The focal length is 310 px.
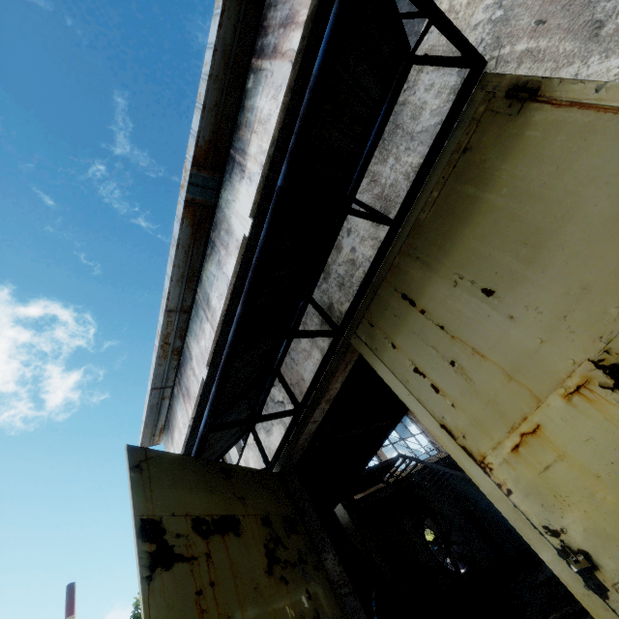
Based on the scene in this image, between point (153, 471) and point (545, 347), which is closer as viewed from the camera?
point (545, 347)

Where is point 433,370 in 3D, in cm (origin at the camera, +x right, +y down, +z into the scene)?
(117, 58, 292)

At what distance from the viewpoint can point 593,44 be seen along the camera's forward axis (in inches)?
82.1

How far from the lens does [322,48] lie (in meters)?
2.01

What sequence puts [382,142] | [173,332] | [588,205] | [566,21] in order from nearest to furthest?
[588,205], [566,21], [382,142], [173,332]

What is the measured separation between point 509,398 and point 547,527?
2.90 feet

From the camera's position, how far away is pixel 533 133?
2.32m

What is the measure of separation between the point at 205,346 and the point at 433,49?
7335 millimetres

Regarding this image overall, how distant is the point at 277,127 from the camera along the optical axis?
5.53 metres

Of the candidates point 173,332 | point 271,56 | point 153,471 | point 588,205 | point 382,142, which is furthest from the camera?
point 173,332

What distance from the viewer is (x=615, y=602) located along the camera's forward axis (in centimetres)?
191

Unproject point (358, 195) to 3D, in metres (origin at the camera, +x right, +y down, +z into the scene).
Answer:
(0.60, -1.40, 3.81)

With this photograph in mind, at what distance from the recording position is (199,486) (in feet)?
11.0

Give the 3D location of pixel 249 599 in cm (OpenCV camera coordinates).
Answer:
(-56, 267, 285)

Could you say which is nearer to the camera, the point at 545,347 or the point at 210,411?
the point at 545,347

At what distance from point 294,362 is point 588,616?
6762 mm

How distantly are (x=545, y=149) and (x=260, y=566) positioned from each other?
4.59 meters

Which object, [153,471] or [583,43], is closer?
[583,43]

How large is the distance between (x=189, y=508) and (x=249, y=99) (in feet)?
23.4

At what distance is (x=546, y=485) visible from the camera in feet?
7.22

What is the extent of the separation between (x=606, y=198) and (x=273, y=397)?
472 cm

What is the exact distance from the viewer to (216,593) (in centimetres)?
263

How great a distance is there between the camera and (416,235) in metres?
3.11
